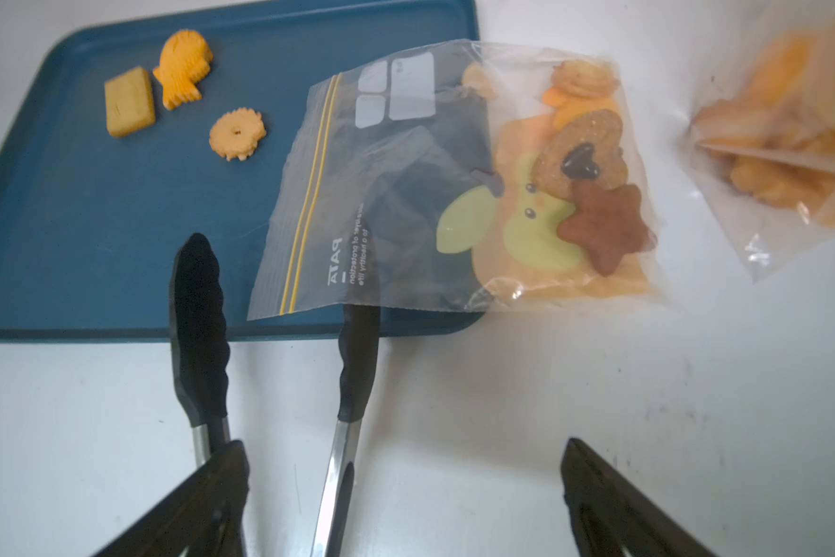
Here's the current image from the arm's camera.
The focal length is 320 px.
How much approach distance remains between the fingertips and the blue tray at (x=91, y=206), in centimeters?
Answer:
The fingertips would come level with the blue tray at (x=91, y=206) after a forward move of 16.7 centimeters.
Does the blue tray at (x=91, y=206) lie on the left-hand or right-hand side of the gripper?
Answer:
To line up with the blue tray at (x=91, y=206), the gripper must shift left.
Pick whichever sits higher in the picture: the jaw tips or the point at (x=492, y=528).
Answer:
The jaw tips are higher in the picture.
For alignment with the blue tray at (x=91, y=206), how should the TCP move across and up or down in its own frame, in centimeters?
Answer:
To center the blue tray at (x=91, y=206) on the tool axis, the gripper moves 23.0 centimeters left and 2.8 centimeters up.
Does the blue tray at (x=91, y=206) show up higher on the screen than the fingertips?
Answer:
Yes.
